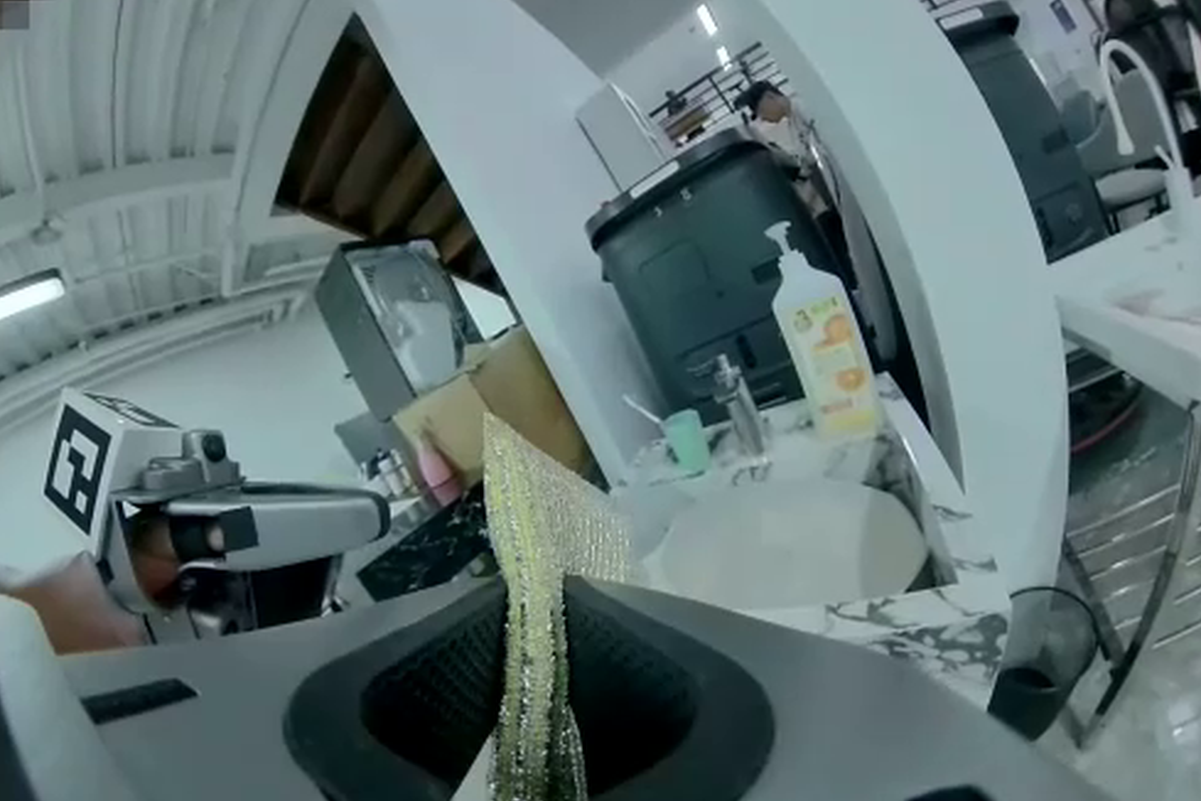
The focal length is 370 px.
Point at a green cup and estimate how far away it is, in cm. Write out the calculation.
Position in the image: (684, 431)
Endpoints: (677, 412), (698, 473)
Size in pixels = sqrt((698 - 677)^2 + (473 - 412)^2) = 65 px
Physical size ≈ 11.2 cm
Distance from the camera = focal length * physical size / size in pixels = 370 * 11.2 / 65 = 63.8 cm
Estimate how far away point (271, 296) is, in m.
2.598
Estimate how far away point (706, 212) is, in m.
0.802
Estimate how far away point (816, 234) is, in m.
0.742
